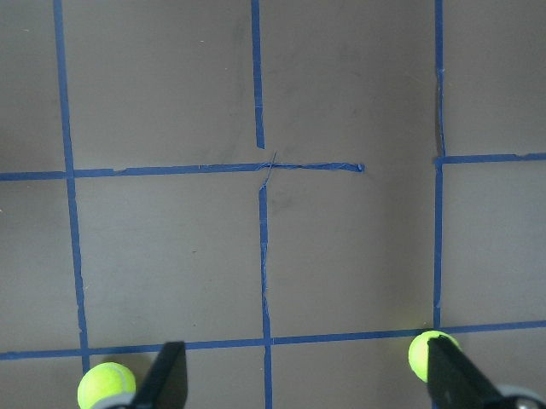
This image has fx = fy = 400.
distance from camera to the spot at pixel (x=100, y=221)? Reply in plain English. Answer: That's 20.2 in.
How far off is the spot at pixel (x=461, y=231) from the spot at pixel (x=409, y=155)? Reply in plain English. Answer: Around 5.1 in.
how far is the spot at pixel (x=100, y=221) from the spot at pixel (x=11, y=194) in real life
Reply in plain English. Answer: It's about 4.5 in.
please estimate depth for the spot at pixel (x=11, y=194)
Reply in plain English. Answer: Its depth is about 19.8 in.
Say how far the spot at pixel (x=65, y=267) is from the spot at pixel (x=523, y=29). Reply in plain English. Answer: I get 26.7 in.
